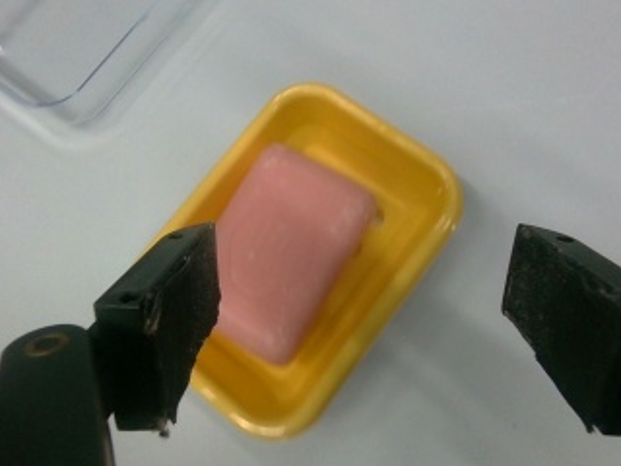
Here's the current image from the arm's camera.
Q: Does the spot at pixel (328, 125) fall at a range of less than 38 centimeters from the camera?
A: Yes
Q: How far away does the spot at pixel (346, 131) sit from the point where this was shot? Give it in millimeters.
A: 187 millimeters
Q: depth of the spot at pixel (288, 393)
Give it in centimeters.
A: 16.5 centimeters
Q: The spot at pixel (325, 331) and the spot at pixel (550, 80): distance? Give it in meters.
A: 0.170 meters
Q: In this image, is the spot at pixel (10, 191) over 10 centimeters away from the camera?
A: Yes
